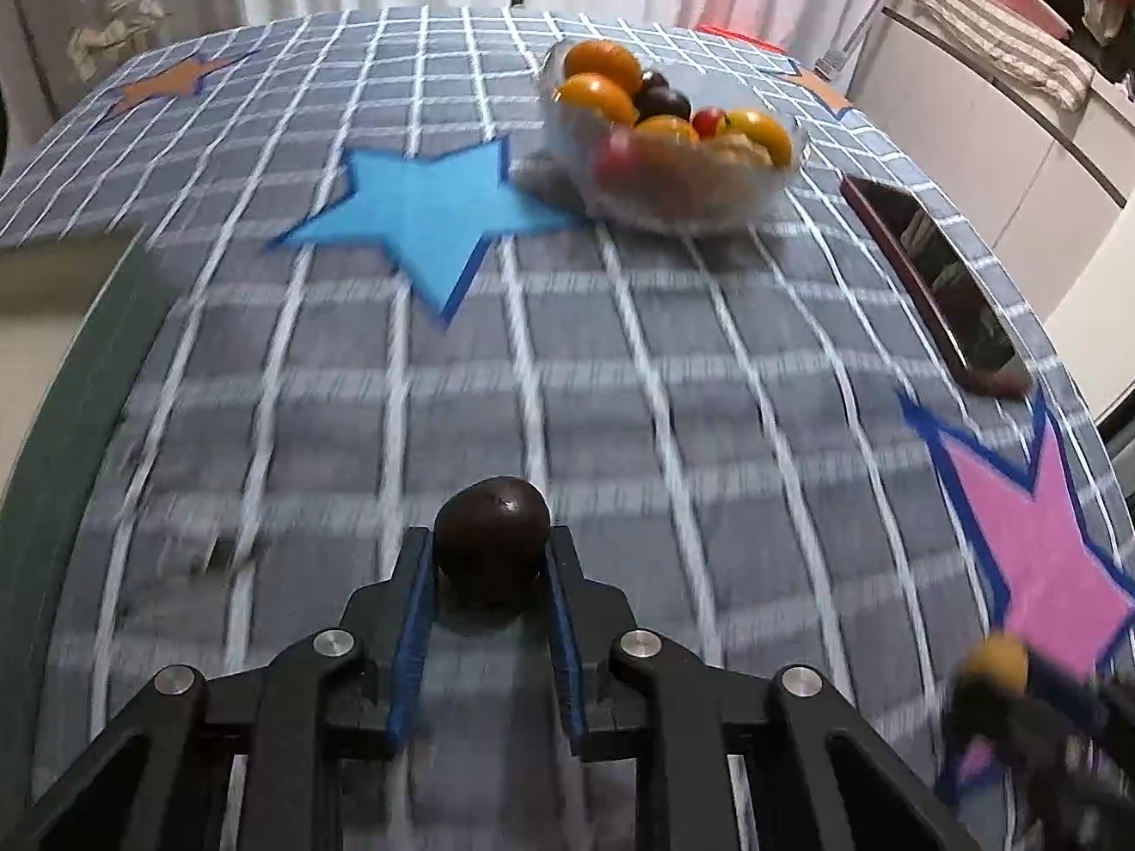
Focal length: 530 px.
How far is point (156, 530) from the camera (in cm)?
12.4
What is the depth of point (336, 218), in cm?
20.5
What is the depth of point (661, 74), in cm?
22.4
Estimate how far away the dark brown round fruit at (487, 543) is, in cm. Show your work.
Physical span: about 2.4 cm
Opposite edges: (433, 538), (545, 549)
Span in the image = sqrt((545 - 433)^2 + (549 - 538)^2) = 113 px
Depth = focal length * physical span / span in the image = 530 * 2.4 / 113 = 11.3 cm
